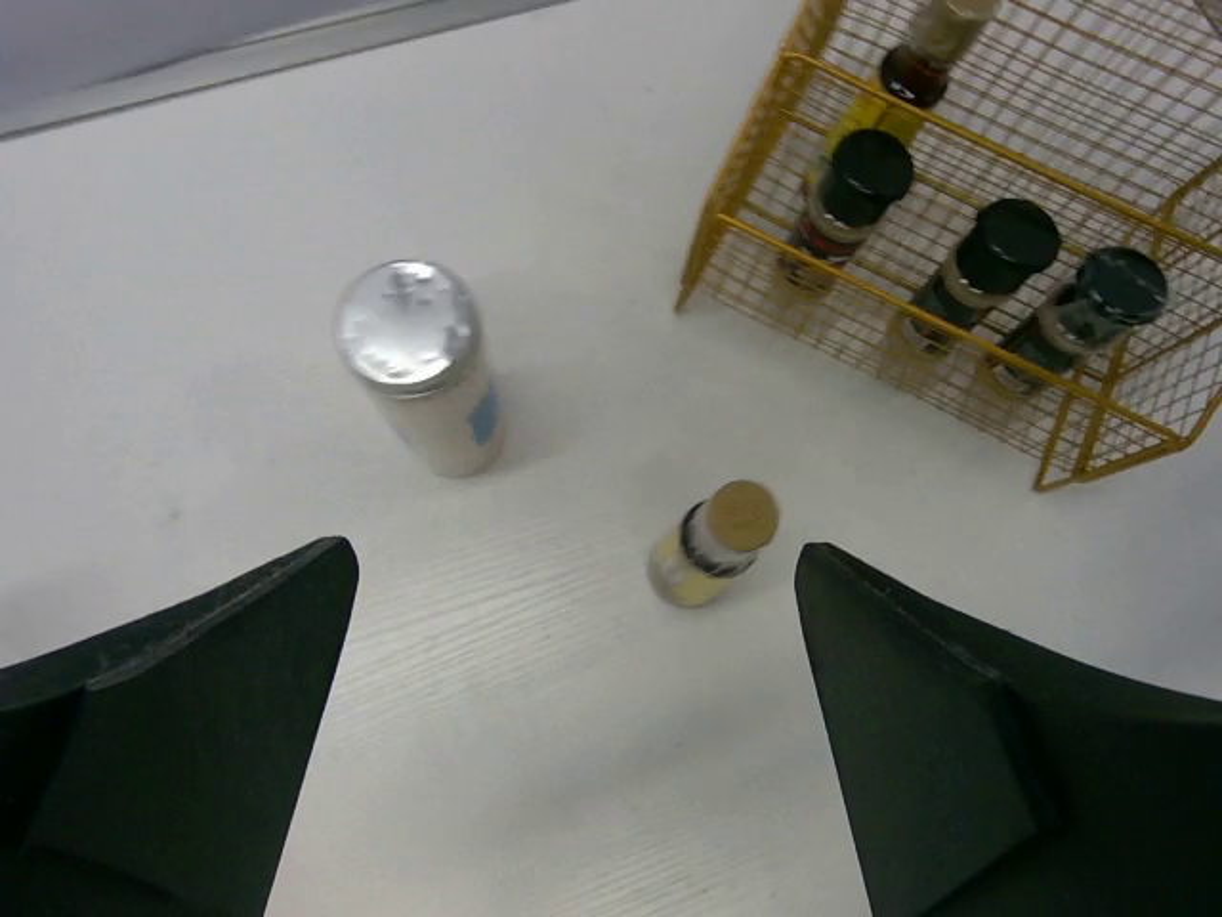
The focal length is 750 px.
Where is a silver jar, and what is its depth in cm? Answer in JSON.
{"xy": [409, 333], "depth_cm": 30.8}
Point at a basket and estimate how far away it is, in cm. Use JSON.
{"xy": [1079, 109], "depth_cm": 54.3}
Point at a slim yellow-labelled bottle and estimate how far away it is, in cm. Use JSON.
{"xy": [718, 535], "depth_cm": 28.8}
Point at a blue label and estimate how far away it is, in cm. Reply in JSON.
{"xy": [482, 419], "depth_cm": 37.8}
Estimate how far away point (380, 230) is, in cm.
48.8
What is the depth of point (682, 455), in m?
0.456
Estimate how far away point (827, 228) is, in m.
0.374
